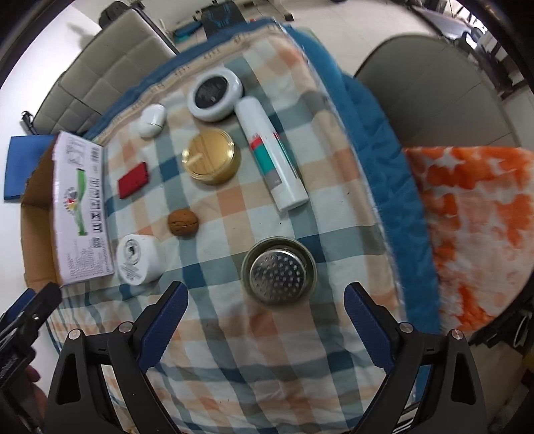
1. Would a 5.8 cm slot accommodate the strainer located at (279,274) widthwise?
Nope
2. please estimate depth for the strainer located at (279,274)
Roughly 18.8 cm
